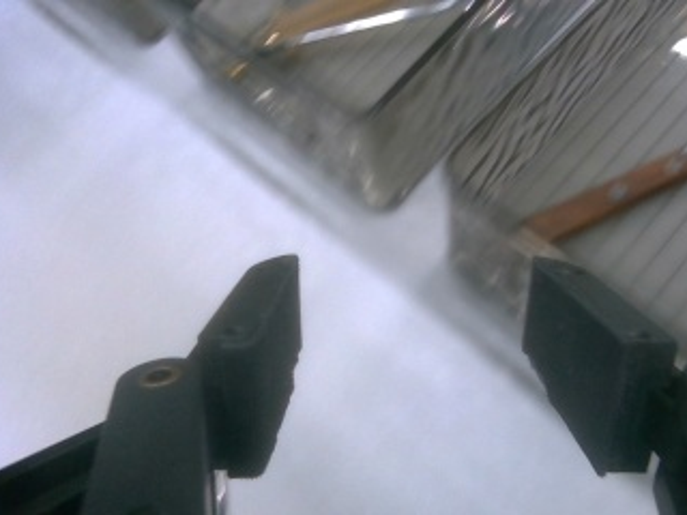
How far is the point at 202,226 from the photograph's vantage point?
0.247m

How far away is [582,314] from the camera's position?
7.5 cm

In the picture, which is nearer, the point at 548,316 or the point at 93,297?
the point at 548,316

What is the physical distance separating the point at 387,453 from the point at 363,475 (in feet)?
0.042

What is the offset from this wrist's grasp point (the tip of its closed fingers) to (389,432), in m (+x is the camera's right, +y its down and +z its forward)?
(0.004, 0.066, 0.081)

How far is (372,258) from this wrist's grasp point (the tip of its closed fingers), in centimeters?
11.0

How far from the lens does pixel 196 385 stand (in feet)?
0.217

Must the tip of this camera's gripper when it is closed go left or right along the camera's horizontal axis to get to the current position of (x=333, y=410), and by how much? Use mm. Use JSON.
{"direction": "left", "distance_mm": 19}

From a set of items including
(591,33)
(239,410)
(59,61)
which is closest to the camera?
(239,410)

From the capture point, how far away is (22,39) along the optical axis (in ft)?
1.073

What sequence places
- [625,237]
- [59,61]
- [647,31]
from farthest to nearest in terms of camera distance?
[59,61] > [647,31] > [625,237]

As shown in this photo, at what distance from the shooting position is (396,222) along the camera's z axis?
0.741 feet

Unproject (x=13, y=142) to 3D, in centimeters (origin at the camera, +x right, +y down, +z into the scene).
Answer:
(-20.0, -7.0, 29.5)

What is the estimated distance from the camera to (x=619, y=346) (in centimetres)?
6.6

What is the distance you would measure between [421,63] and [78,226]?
0.673ft

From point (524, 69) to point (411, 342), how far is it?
0.117m

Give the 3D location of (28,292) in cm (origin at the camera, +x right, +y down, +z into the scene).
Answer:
(-16.4, 1.9, 25.3)

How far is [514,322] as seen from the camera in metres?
0.198

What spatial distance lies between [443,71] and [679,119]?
5.09 inches

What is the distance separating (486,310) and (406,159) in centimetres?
7.5

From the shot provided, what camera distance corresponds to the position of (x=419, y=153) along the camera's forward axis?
0.208 metres

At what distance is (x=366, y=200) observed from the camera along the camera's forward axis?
8.91 inches

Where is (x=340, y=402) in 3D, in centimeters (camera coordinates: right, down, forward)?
(-0.1, 6.2, 20.1)

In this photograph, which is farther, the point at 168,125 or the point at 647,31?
the point at 168,125

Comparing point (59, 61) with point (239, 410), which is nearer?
point (239, 410)

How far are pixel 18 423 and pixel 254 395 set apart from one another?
217 mm

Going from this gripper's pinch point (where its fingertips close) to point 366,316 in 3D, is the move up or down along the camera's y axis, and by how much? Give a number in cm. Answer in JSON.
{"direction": "down", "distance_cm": 2.0}
